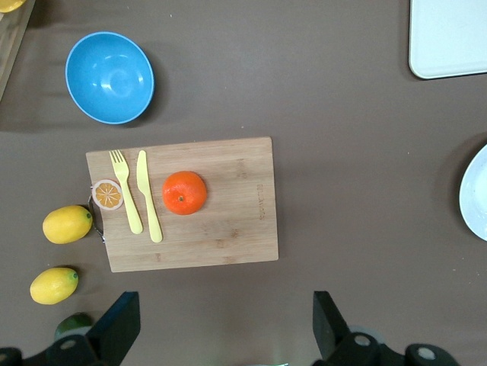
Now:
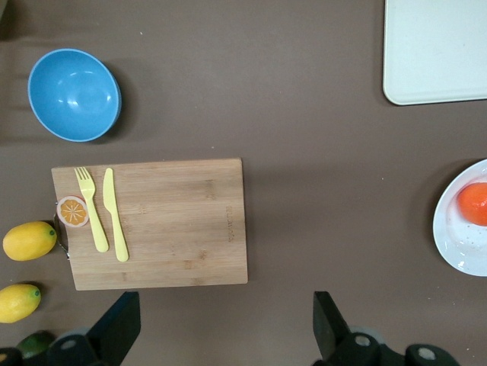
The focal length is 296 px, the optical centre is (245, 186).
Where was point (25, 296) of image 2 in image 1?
[65, 278]
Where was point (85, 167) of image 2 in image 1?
[119, 150]
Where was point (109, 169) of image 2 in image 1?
[143, 152]
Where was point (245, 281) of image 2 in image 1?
[276, 258]
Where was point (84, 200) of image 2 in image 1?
[119, 183]
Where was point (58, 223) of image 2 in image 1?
[93, 206]
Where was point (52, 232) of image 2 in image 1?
[88, 215]
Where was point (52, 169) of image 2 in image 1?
[87, 153]
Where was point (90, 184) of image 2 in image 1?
[124, 166]
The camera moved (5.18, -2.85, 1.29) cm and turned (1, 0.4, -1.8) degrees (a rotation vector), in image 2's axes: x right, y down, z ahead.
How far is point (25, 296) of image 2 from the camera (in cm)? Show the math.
Same point in image 1: (65, 278)
Lens distortion: small
Without the rotation = (65, 278) rotated by (-1, -0.4, 1.8) degrees = (58, 278)
Parallax in x = 58 − 25 = 33 px
Pixels from centre = 58 − 245 = -187 px
Depth = (focal length × move right − pixels from centre × move ahead) ÷ parallax = (296 × 5.18 − (-187) × 1.29) ÷ 33 = (1533.28 − (-241.23)) ÷ 33 = 1774.51 ÷ 33 = 53.8 cm
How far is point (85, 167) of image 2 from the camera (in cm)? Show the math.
Same point in image 1: (119, 150)
Lens distortion: small
Without the rotation = (119, 150) rotated by (-1, -0.4, 1.8) degrees = (118, 151)
Parallax in x = 118 − 85 = 33 px
Pixels from centre = 118 − 245 = -127 px
Depth = (focal length × move right − pixels from centre × move ahead) ÷ parallax = (296 × 5.18 − (-127) × 1.29) ÷ 33 = (1533.28 − (-163.83)) ÷ 33 = 1697.11 ÷ 33 = 51.4 cm
